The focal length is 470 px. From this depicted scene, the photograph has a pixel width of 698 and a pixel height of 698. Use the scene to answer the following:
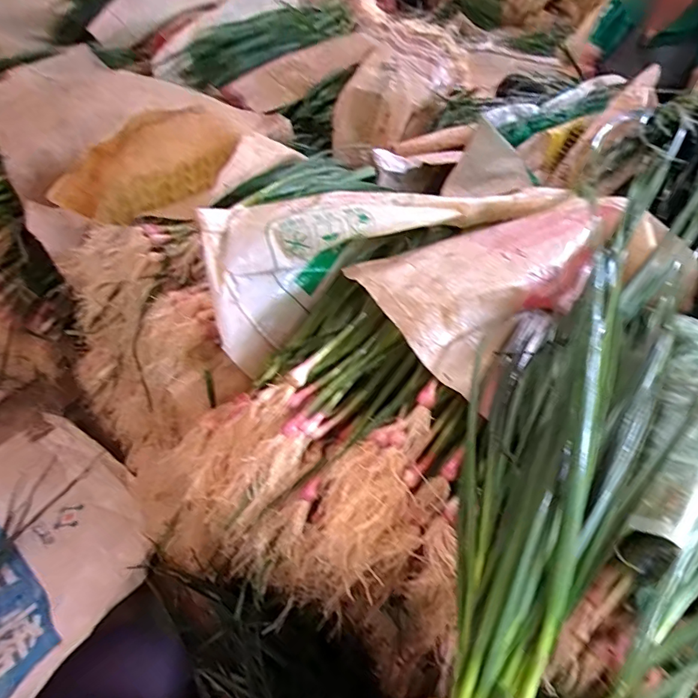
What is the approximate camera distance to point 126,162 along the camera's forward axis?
0.707 m

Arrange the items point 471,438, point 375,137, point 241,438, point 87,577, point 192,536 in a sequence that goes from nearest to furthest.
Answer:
point 471,438
point 241,438
point 192,536
point 87,577
point 375,137

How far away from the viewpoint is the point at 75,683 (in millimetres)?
364

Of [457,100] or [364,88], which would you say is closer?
[364,88]

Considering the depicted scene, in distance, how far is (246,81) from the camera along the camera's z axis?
3.862ft

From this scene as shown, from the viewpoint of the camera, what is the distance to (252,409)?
0.467m

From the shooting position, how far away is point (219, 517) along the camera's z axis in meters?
0.470

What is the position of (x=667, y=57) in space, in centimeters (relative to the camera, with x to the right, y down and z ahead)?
(95.5, -87.4, 141.4)

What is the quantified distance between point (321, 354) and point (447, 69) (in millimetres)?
1194

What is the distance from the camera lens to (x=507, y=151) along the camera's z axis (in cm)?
84.7

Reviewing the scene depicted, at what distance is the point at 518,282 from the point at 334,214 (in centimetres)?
21.8

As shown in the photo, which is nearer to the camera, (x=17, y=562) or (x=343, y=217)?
(x=343, y=217)

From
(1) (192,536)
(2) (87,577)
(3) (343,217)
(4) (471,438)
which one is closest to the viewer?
(4) (471,438)

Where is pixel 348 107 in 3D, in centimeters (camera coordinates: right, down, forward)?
(-0.1, -57.1, 111.4)

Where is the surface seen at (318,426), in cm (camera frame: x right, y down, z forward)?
(-3.0, 7.4, 45.1)

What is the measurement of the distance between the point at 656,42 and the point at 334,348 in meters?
1.617

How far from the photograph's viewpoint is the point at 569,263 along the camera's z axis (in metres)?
0.485

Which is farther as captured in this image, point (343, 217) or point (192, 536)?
point (192, 536)

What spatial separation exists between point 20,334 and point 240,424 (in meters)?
0.648

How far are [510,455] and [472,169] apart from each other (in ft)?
2.054

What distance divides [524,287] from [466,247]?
0.088 metres

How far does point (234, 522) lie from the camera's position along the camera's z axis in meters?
0.450

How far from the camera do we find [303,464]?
0.456 metres
